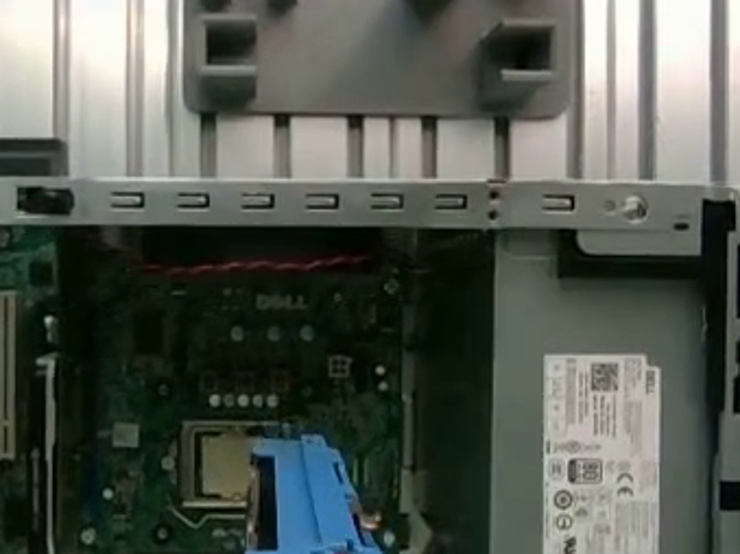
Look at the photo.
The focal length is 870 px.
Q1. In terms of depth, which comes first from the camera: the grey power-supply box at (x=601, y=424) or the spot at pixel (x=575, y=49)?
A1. The grey power-supply box at (x=601, y=424).

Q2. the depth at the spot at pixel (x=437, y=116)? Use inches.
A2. Close to 18.6 inches.

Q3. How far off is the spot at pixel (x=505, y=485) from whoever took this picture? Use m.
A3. 0.319 meters from the camera.

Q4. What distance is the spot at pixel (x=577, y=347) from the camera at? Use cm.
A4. It's about 32.3 centimeters away.

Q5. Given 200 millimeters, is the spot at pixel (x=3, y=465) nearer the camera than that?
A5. Nope.

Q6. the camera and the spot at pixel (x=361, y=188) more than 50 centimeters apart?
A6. Nope.

